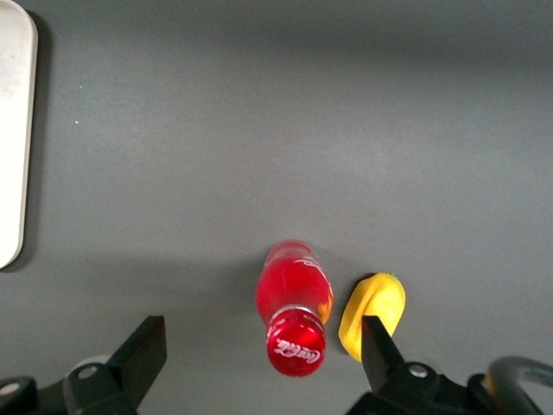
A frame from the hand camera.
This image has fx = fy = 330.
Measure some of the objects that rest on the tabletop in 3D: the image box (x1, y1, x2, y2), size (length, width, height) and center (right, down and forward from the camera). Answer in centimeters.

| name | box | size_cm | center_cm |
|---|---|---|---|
| red bottle | [256, 240, 333, 377] | [4.4, 4.0, 18.6] | [1.2, 5.1, 24.0] |

